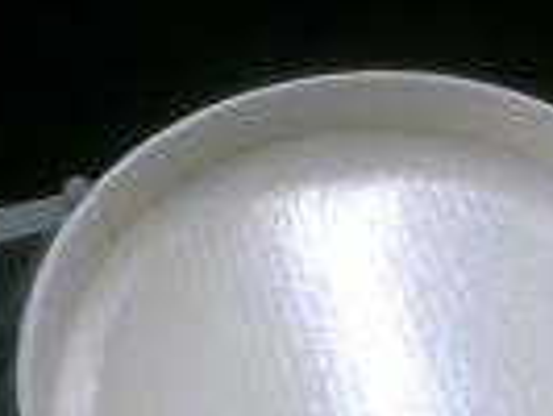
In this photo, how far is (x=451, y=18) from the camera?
0.900 meters

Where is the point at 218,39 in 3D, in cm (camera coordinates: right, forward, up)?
(-5.5, 85.8, 15.9)

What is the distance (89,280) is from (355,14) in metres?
0.819

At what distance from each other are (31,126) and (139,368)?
80.9cm

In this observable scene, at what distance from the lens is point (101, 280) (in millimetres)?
87

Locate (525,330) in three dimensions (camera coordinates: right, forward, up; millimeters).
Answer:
(23, 83, -11)

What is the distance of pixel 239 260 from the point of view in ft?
0.288

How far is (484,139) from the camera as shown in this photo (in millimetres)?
95

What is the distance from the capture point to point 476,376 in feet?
0.262

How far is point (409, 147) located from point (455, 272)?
0.051 feet

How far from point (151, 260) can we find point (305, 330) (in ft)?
0.056

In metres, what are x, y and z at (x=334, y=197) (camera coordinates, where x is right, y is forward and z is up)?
(0.006, 0.092, 0.001)

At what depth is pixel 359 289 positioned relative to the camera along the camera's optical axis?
0.282 feet

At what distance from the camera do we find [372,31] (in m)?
0.887

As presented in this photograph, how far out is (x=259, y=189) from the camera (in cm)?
9.3

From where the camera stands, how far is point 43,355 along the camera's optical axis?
77mm

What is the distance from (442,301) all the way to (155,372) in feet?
0.090
